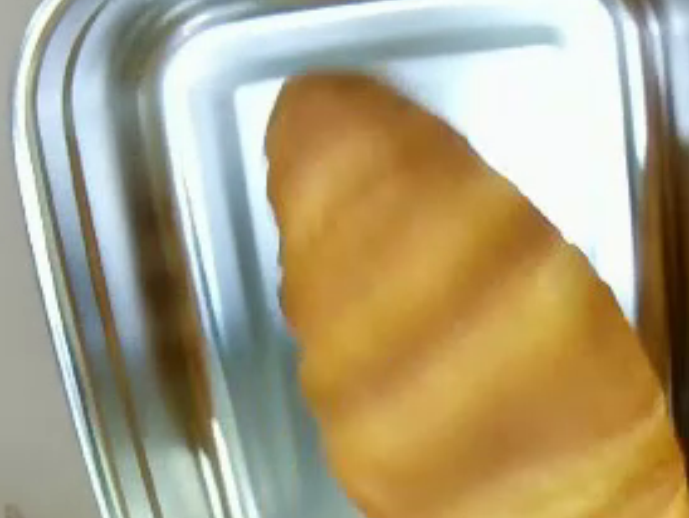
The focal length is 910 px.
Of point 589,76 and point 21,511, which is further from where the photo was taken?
point 21,511

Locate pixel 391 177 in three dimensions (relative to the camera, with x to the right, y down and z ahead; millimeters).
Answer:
(9, -15, 172)

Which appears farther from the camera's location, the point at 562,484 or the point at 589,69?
the point at 589,69

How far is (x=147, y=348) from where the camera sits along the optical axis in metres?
0.177

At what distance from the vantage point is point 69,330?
15.4 cm

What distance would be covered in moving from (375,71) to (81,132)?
6.5cm

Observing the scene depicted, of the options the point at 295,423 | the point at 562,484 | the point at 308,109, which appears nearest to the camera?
the point at 562,484

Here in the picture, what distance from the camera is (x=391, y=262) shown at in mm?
170

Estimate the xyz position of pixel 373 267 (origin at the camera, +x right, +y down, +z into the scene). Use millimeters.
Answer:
(5, 2, 171)

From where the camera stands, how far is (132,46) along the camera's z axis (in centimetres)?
17.3

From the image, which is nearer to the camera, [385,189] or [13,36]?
[385,189]

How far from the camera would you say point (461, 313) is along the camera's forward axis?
0.539ft

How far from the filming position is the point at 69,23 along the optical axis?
14.2 cm

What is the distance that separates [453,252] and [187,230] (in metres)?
0.063

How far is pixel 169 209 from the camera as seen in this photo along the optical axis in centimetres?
19.5

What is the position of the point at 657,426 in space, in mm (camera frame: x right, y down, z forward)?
(60, 32, 166)

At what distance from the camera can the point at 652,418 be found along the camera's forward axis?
0.166 m

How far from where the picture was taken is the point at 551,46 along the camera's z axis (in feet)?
0.608

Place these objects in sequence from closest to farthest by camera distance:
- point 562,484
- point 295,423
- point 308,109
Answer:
1. point 562,484
2. point 308,109
3. point 295,423

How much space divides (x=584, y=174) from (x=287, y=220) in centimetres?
6.5

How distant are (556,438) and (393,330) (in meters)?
0.036

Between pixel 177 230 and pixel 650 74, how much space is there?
0.348ft

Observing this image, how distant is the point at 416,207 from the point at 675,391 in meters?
0.078
